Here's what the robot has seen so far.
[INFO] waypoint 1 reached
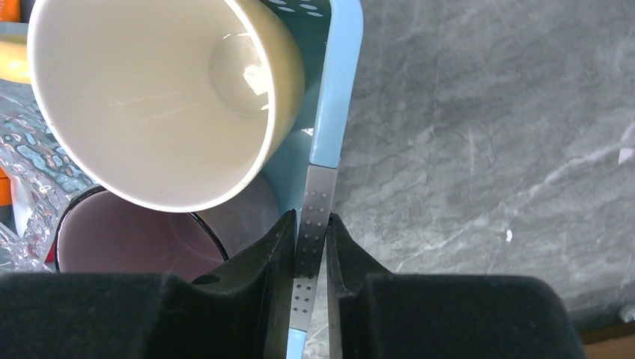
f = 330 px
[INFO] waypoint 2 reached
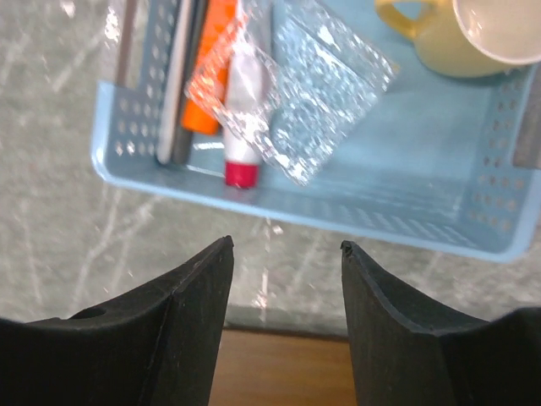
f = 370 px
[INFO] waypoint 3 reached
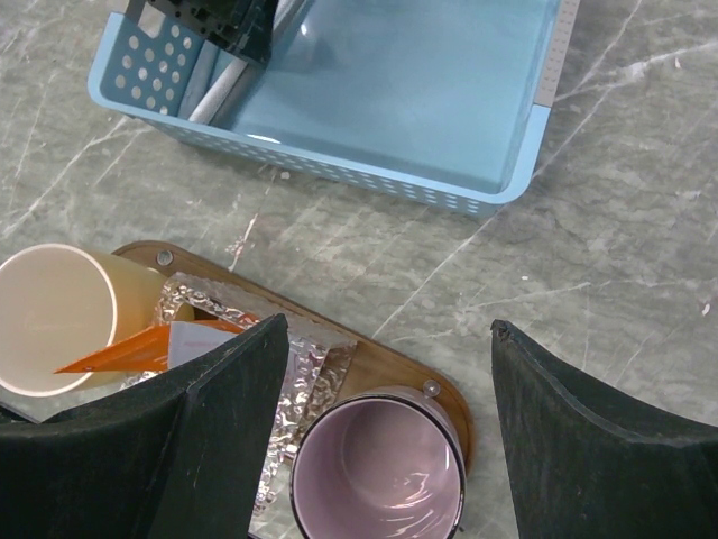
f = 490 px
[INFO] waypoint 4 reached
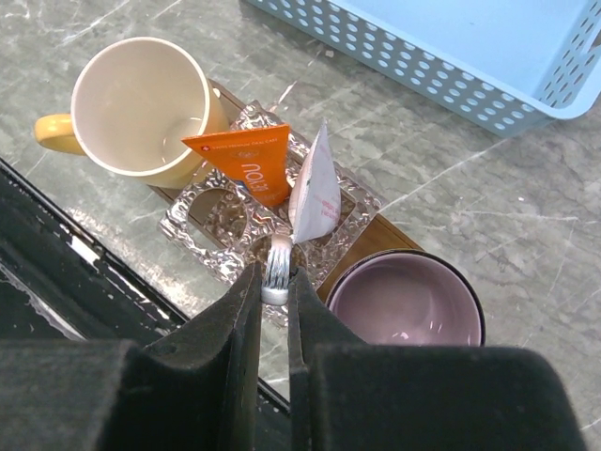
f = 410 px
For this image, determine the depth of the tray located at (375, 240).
314 millimeters
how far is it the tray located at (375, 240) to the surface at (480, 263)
95 millimeters
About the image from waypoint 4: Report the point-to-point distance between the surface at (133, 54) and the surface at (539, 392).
261 millimeters
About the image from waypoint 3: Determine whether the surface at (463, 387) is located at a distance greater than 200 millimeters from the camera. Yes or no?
yes
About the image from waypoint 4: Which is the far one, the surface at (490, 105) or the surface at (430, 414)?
the surface at (490, 105)
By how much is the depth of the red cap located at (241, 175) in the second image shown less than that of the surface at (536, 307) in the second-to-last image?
51 millimeters
